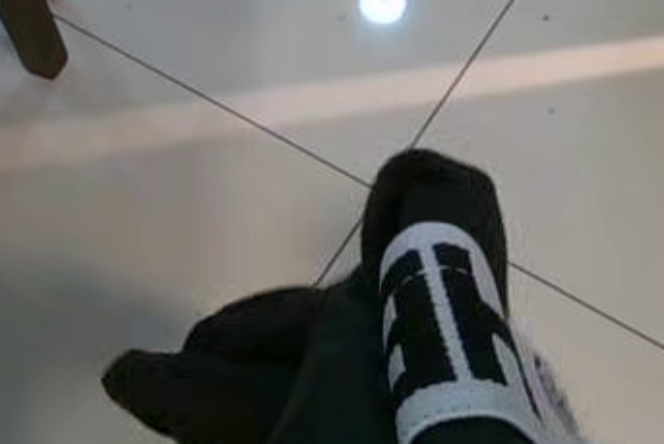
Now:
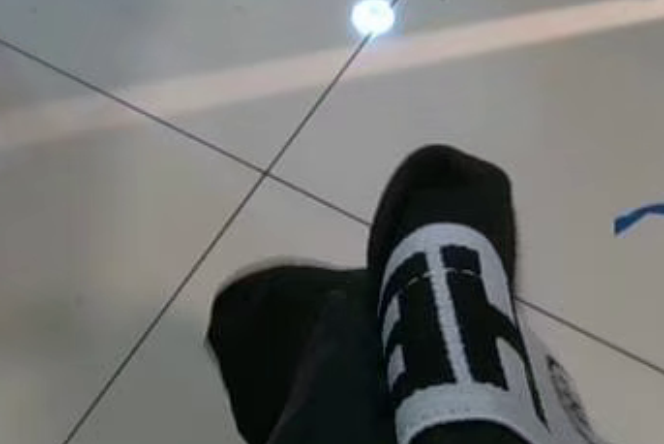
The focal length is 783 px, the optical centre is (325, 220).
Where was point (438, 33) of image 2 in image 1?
[544, 55]
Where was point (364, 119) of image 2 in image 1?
[475, 140]
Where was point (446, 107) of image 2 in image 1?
[555, 132]
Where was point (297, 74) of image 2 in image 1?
[404, 90]
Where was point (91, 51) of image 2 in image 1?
[192, 54]
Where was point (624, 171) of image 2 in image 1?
out of view
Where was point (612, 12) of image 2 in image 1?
out of view
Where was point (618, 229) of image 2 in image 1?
out of view
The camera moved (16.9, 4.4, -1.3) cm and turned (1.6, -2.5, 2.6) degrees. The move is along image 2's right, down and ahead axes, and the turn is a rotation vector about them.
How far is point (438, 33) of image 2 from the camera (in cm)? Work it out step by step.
Same point in image 1: (544, 55)
Lens distortion: small
Corrected for the turn = (544, 55) rotated by (-1.6, 2.5, -2.6) degrees = (573, 65)
Parallax in x = 573 − 438 = 135 px
Pixels from centre = 573 − 325 = 248 px
Depth = (focal length × move right − pixels from centre × move ahead) ÷ parallax = (783 × 16.9 − 248 × (-1.3)) ÷ 135 = (13232.7 − (-322.4)) ÷ 135 = 13555.1 ÷ 135 = 100.4 cm
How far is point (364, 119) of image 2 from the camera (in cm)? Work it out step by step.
Same point in image 1: (475, 140)
Lens distortion: small
Corrected for the turn = (475, 140) rotated by (-1.6, 2.5, -2.6) degrees = (507, 154)
Parallax in x = 507 − 364 = 143 px
Pixels from centre = 507 − 325 = 182 px
Depth = (focal length × move right − pixels from centre × move ahead) ÷ parallax = (783 × 16.9 − 182 × (-1.3)) ÷ 143 = (13232.7 − (-236.6)) ÷ 143 = 13469.3 ÷ 143 = 94.2 cm
